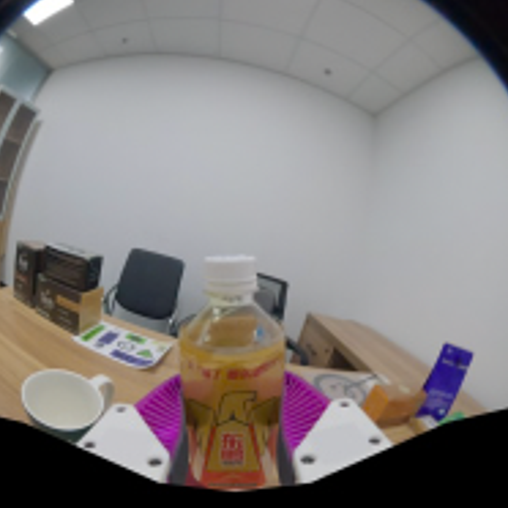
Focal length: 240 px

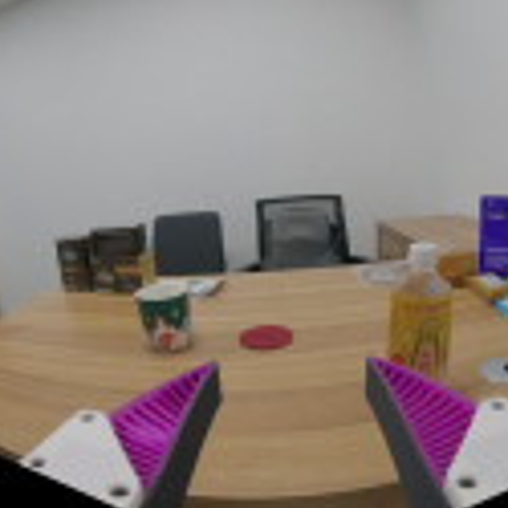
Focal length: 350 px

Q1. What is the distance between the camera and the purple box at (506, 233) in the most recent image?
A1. Approximately 0.66 meters.

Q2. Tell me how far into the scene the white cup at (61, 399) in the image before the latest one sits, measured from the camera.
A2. Approximately 0.15 meters.

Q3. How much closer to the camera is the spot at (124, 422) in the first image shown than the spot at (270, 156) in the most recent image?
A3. 1.85 meters.

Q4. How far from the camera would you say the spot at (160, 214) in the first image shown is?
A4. Approximately 1.51 meters.

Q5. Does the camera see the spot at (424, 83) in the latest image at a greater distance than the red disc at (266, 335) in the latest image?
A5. Yes.

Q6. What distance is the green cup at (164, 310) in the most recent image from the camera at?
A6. Approximately 0.53 meters.

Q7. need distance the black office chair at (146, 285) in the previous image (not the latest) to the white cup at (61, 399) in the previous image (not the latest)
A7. Approximately 1.26 meters.

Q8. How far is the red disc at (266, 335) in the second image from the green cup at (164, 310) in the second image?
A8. Approximately 0.18 meters.

